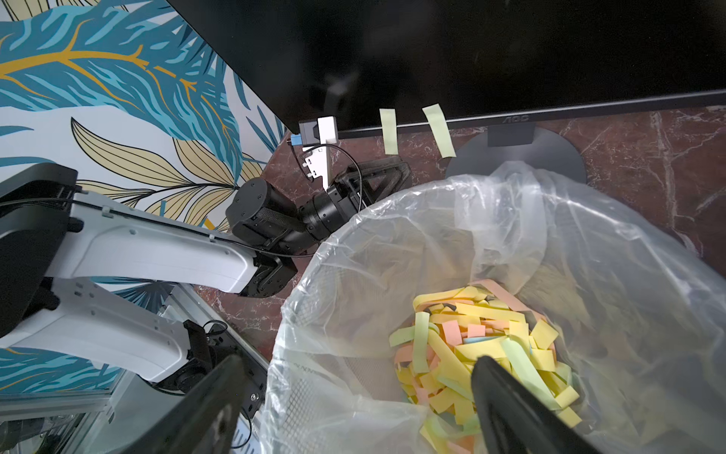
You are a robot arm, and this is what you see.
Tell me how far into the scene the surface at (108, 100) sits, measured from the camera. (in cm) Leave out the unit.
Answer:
48.5
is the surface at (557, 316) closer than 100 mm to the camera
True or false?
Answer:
False
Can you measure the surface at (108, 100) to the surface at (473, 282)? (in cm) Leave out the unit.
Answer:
69.3
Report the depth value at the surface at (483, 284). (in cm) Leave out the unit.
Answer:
27.7
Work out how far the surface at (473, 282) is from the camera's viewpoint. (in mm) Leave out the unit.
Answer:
275
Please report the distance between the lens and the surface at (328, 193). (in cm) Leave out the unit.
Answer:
31.2
